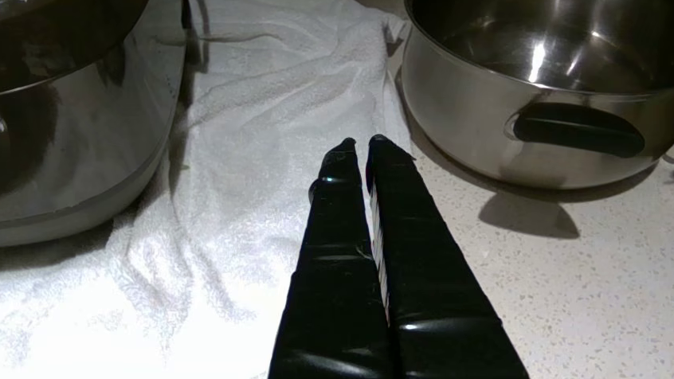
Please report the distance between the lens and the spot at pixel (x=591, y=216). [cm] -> 34.9 cm.
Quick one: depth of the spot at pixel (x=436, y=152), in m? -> 0.395 m.
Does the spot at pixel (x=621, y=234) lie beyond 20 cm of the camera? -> Yep.
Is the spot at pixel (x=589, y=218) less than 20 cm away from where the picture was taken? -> Nope.
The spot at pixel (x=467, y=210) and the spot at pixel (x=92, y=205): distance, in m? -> 0.241 m.
